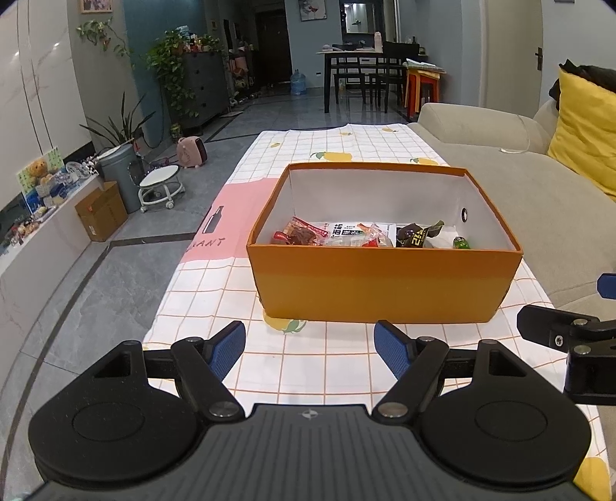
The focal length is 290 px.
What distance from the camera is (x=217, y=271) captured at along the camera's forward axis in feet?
1.403

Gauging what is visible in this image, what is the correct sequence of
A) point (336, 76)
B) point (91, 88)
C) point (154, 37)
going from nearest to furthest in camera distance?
1. point (91, 88)
2. point (154, 37)
3. point (336, 76)

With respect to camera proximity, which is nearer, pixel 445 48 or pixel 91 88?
pixel 91 88

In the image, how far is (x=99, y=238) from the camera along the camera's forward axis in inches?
51.17

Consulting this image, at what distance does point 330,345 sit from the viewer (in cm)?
31.7

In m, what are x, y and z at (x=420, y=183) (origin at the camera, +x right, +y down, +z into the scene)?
(0.175, -0.118, 0.423)

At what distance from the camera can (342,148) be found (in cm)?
80.5

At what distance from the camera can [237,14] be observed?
4.002m

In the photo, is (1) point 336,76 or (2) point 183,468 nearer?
(2) point 183,468

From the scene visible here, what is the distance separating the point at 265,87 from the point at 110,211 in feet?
15.577

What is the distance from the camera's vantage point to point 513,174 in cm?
63.2

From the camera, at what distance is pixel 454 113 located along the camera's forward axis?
0.918m

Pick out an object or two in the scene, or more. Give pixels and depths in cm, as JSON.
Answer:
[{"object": "orange cardboard box", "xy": [385, 285], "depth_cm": 28.9}, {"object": "white packet", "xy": [346, 232], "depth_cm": 45.7}, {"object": "dark brown wrapper", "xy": [415, 236], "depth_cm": 39.1}, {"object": "red meat snack", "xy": [300, 236], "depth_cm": 39.9}]

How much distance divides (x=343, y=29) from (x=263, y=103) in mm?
1978

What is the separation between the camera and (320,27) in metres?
3.661

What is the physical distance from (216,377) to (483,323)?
347 mm

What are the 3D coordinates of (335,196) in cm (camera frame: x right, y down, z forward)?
(4.1, -10.0, 46.3)

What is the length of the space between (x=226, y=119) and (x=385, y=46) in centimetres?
210.5
